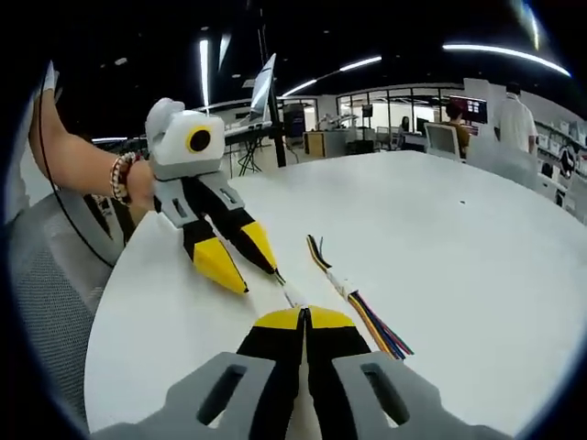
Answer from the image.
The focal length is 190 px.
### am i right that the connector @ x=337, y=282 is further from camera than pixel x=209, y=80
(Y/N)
N.

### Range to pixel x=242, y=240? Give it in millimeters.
From the lens, pixel x=242, y=240 is about 163 mm away.

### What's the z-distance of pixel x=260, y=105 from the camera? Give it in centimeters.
Pixel x=260, y=105 is at a depth of 55.5 cm.

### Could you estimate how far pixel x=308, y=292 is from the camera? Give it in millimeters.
From the viewpoint of this photo, pixel x=308, y=292 is 154 mm away.

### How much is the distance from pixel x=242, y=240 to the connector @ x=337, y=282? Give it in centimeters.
The Euclidean distance from pixel x=242, y=240 to the connector @ x=337, y=282 measures 8.8 cm.

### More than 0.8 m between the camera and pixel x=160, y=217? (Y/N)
N.

